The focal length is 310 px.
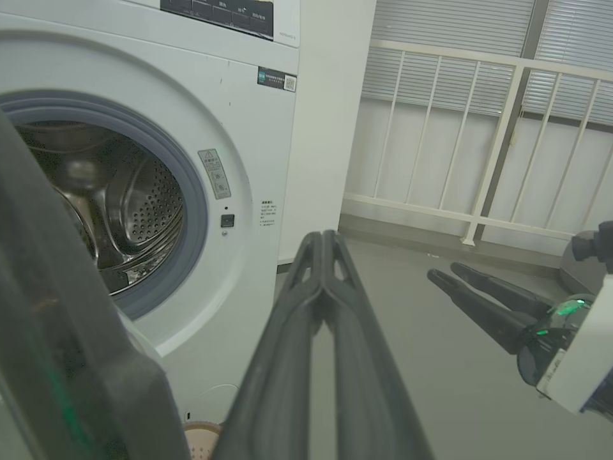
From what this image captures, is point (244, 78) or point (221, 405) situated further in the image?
point (221, 405)

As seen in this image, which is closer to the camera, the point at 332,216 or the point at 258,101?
the point at 258,101

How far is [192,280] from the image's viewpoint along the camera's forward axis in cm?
54.9

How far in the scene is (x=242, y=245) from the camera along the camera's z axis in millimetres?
565

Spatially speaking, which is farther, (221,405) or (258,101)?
(221,405)

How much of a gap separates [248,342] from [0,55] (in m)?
0.555

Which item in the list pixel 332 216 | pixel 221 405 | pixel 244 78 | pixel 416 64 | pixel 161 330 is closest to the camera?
pixel 244 78

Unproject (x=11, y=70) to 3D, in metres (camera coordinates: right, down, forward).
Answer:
(-0.320, -0.173, 0.338)

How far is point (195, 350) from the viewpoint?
580 mm

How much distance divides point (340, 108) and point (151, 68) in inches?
38.54

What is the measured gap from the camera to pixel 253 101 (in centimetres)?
47.7

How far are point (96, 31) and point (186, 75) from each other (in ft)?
0.339

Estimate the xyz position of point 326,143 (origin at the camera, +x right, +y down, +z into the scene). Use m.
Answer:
(0.083, -0.362, 1.299)

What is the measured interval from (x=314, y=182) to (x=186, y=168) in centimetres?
91.2

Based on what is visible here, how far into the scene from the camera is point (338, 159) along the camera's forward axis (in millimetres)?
1357

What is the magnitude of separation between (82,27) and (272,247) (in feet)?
1.316

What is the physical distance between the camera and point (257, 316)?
63.2 centimetres

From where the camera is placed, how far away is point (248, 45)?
0.448 meters

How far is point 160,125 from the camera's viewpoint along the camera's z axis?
1.438ft

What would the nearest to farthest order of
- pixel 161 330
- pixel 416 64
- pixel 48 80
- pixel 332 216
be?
pixel 48 80
pixel 161 330
pixel 332 216
pixel 416 64

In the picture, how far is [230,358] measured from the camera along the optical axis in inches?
25.11

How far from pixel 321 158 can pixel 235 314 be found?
0.871 m

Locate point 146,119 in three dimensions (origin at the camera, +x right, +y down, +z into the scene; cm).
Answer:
(-21.4, -14.9, 42.7)
